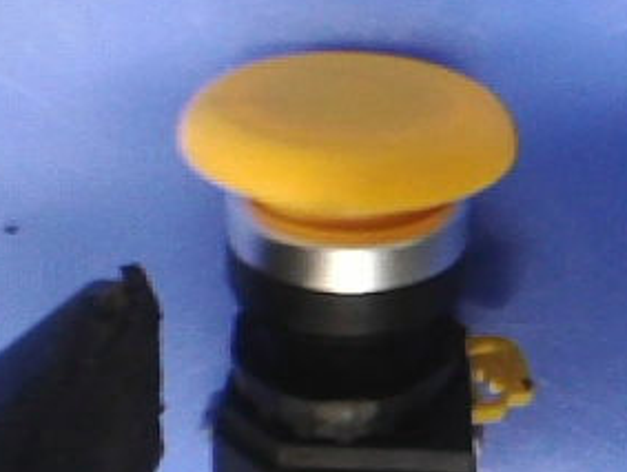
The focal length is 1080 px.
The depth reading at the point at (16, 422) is 9.2 cm.
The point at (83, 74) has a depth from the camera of 15.1 cm.
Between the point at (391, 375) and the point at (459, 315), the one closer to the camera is the point at (391, 375).
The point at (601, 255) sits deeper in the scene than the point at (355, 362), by 2.6 cm.
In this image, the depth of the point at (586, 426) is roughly 16.7 cm.
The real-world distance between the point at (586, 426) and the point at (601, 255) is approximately 2.9 cm.
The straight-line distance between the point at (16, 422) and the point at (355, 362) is 4.6 cm.
